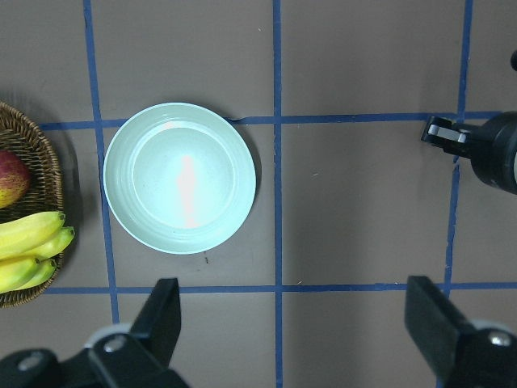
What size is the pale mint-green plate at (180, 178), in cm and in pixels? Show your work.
Physical span ≈ 19.8 cm
Edge pixels: (124, 123), (234, 233)
Apparent span = √((234 − 124)² + (233 − 123)²) = 156 px
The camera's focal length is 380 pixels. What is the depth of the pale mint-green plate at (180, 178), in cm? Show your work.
Distance = focal length × physical span / apparent span = 380 × 19.8 / 156 = 48.2 cm
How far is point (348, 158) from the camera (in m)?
0.503
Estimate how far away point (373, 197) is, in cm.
51.2
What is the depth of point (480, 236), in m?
0.521
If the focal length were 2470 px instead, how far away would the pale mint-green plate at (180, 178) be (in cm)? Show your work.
Distance = focal length × physical span / apparent span = 2470 × 19.8 / 156 = 313.5 cm
